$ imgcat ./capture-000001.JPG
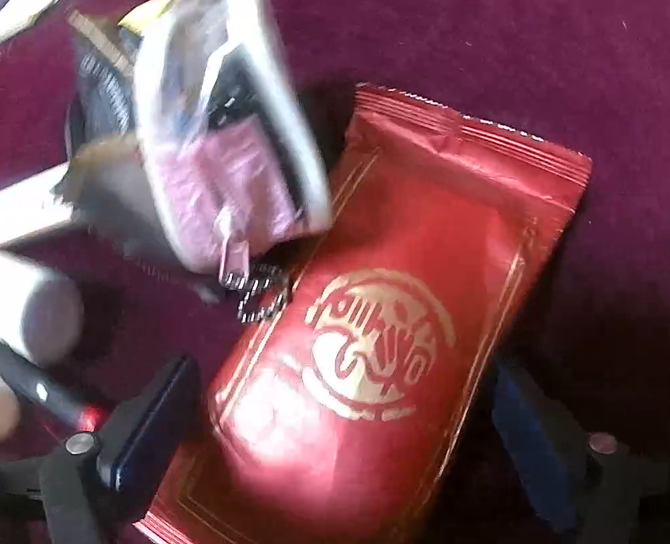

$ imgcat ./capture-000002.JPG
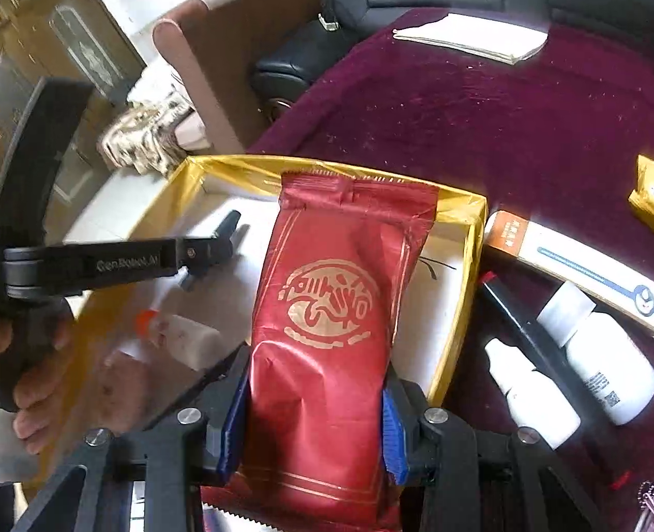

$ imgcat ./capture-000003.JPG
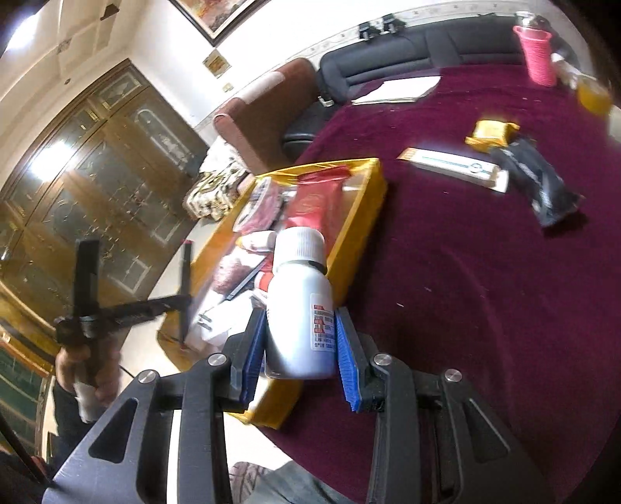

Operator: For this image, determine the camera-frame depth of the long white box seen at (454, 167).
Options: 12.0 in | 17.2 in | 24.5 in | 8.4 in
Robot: 8.4 in
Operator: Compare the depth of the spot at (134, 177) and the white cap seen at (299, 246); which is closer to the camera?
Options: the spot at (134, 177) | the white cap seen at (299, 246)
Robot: the white cap seen at (299, 246)
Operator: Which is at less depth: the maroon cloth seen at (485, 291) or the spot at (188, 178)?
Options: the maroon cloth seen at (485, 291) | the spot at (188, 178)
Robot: the maroon cloth seen at (485, 291)
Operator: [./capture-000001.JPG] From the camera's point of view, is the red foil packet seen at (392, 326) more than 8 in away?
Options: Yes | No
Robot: No
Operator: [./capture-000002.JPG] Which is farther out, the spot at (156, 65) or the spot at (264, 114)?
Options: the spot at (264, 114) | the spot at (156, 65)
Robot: the spot at (156, 65)
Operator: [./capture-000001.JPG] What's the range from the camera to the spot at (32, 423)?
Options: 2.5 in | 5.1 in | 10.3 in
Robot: 5.1 in
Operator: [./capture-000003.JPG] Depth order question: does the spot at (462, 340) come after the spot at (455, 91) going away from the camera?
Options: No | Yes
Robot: No
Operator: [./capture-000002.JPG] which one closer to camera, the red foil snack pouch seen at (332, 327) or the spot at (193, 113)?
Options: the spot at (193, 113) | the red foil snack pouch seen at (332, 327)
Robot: the red foil snack pouch seen at (332, 327)
